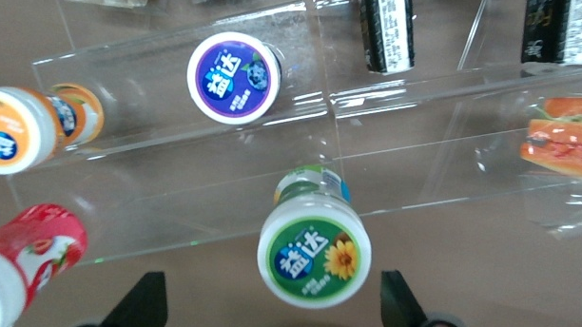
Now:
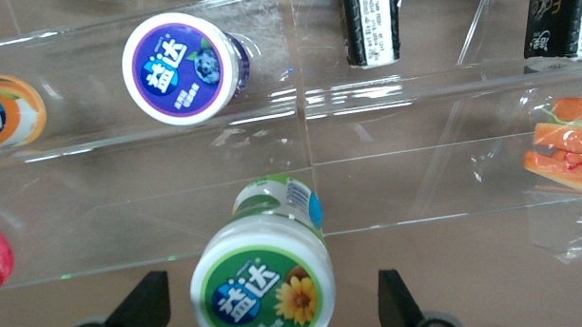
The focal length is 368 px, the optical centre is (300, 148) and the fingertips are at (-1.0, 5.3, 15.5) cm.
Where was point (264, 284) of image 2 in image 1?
[316, 247]
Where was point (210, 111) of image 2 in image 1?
[259, 112]
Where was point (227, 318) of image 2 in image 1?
[287, 275]
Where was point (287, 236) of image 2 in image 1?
[333, 209]
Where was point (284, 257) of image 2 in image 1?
[332, 225]
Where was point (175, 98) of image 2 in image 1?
[230, 102]
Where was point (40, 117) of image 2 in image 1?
[99, 119]
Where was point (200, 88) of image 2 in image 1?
[251, 94]
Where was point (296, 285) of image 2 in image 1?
[341, 247]
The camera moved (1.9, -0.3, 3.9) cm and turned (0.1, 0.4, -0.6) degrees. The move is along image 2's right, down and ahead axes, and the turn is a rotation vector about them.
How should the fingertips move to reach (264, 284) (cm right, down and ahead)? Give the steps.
In image 1: (316, 247)
Lens distortion: small
With the camera's turn undone = (316, 247) rotated by (-0.1, -0.4, 0.6) degrees = (312, 248)
Shift in x = 312 - 264 = 48 px
Pixels from centre = 312 - 300 = 12 px
Depth = (focal length * move right - pixels from centre * move ahead) / shift = (368 * 1.9 - 12 * 3.9) / 48 = (699.2 - 46.8) / 48 = 652.4 / 48 = 13.6 cm
Right of the camera = (x - centre x) * depth / focal length = (264 - 300) * 13.6 / 368 = -1.3 cm
Down from the camera = (y - centre y) * depth / focal length = (284 - 148) * 13.6 / 368 = 5.0 cm
Offset = (right, down, depth) - fingertips = (-1.3, 5.0, 13.6) - (-1.0, 5.3, 15.5) = (-0.3, -0.3, -1.9) cm
If I closed now, would that point be between the fingertips? yes
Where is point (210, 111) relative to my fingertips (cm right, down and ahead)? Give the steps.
In image 1: (259, 112)
Lens distortion: small
With the camera's turn undone = (259, 112) rotated by (-0.1, -0.4, 0.6) degrees = (257, 112)
Shift in x = 257 - 210 = 47 px
Pixels from centre = 257 - 300 = -43 px
Depth = (focal length * move right - pixels from centre * move ahead) / shift = (368 * 1.9 - (-43) * 3.9) / 47 = (699.2 - (-167.7)) / 47 = 866.9 / 47 = 18.4 cm
Right of the camera = (x - centre x) * depth / focal length = (210 - 300) * 18.4 / 368 = -4.5 cm
Down from the camera = (y - centre y) * depth / focal length = (111 - 148) * 18.4 / 368 = -1.8 cm
Offset = (right, down, depth) - fingertips = (-4.5, -1.8, 18.4) - (-1.0, 5.3, 15.5) = (-3.5, -7.1, 2.9) cm
If I closed now, would that point be between the fingertips? no
